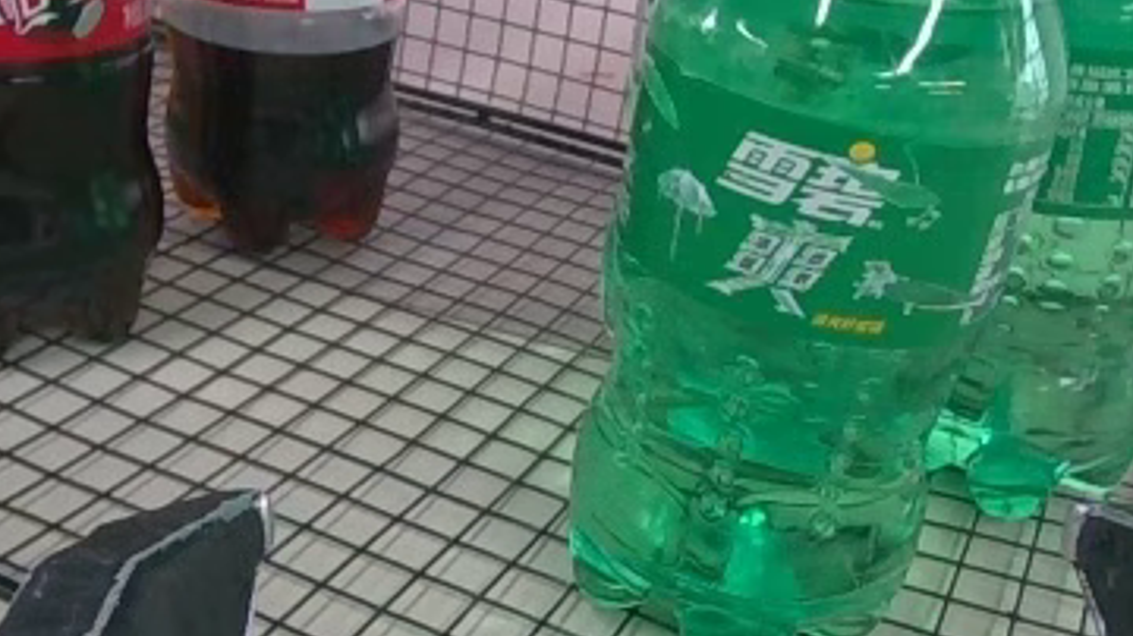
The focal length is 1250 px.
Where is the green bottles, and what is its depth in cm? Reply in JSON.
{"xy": [829, 244], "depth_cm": 18.1}
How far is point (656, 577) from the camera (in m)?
0.228
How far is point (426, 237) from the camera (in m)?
0.385
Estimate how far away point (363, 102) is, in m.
0.340
